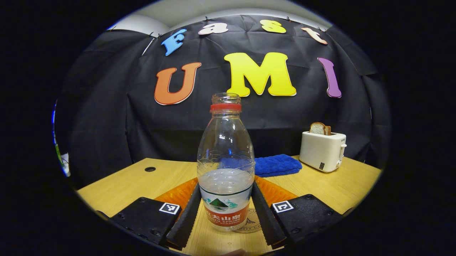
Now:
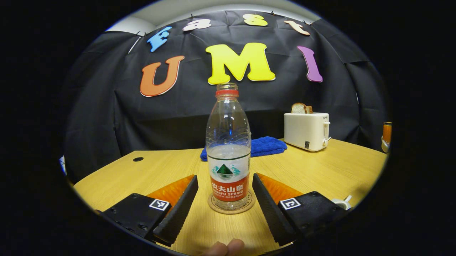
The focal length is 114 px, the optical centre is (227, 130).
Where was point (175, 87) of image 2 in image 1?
[191, 97]
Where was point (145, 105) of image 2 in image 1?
[159, 113]
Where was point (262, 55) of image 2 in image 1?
[283, 67]
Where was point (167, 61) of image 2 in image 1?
[183, 67]
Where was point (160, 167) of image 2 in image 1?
[174, 181]
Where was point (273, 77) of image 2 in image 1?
[294, 92]
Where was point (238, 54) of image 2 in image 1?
[259, 64]
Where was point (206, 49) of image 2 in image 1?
[225, 57]
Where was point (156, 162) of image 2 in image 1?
[169, 175]
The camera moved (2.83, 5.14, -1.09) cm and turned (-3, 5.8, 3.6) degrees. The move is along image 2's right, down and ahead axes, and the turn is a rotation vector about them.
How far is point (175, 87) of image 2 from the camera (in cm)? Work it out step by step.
Same point in image 1: (191, 97)
Lens distortion: too large to triangulate
Depth: about 50.2 cm
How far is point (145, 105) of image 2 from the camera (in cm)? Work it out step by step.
Same point in image 1: (159, 113)
Lens distortion: too large to triangulate
Depth: about 49.7 cm
